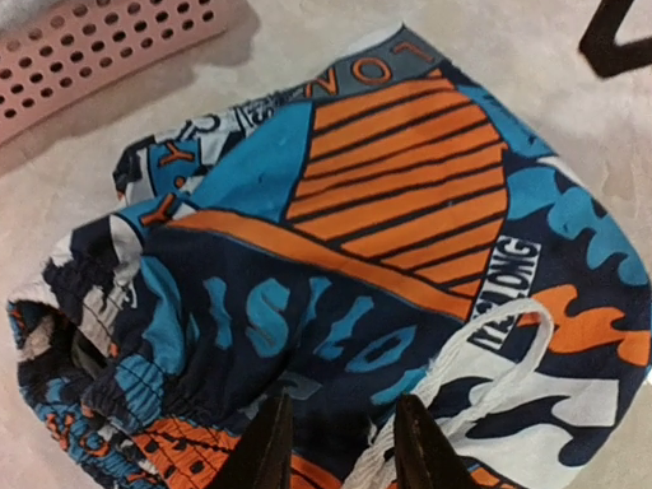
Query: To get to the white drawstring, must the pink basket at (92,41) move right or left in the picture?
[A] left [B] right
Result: [B] right
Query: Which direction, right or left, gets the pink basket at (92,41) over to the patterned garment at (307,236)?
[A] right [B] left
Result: [A] right
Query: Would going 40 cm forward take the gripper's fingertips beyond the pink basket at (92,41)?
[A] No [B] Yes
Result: [B] Yes
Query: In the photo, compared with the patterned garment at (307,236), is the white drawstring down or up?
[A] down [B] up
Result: [A] down
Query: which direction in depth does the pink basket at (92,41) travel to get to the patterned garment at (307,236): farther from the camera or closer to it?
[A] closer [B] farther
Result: [A] closer
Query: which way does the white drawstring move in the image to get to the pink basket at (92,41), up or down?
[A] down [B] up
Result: [B] up
